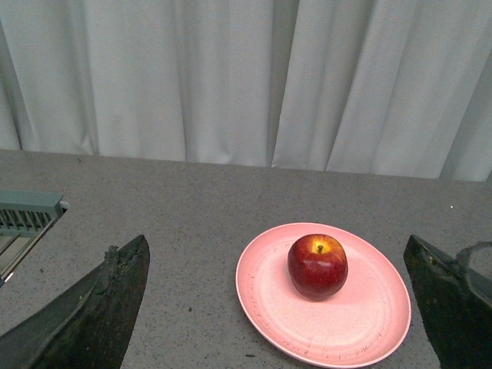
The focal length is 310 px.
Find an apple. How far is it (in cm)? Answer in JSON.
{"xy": [318, 266], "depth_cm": 37.2}
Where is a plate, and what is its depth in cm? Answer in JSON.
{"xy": [362, 323], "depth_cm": 38.1}
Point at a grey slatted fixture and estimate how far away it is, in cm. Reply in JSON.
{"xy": [26, 214], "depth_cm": 57.6}
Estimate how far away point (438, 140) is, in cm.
66.5
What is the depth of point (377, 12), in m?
0.523
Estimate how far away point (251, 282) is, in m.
0.419
